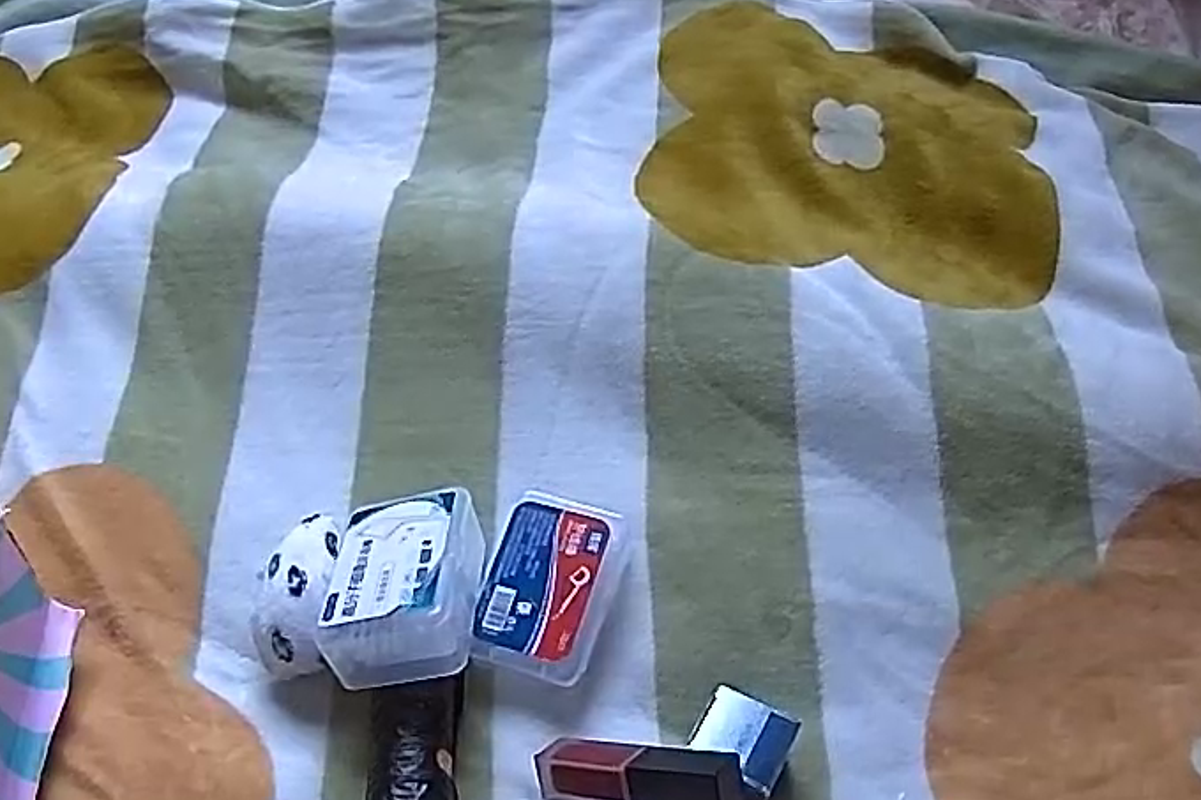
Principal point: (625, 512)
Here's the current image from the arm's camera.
1. Output the position of the dark red tube relative to the camera: x, y, z in m, axes x right, y down, z forward.
(0.010, 0.093, 0.399)
2. What is the 3D position of the panda-print roll relative to the camera, given as x, y, z in m with axes x right, y down, z forward?
(-0.142, 0.032, 0.437)
